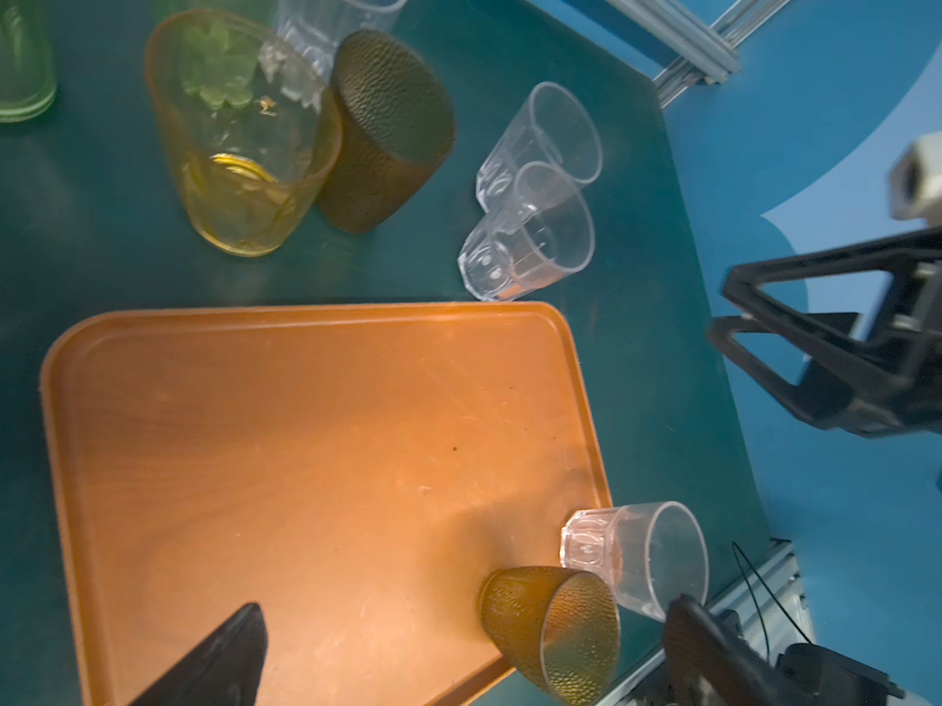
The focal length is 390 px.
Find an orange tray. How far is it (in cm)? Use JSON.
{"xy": [317, 462], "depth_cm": 25.5}
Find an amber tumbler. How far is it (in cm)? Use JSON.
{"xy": [400, 126], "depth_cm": 22.4}
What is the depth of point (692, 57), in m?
0.560
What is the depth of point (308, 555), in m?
0.243
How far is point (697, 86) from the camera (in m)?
0.630
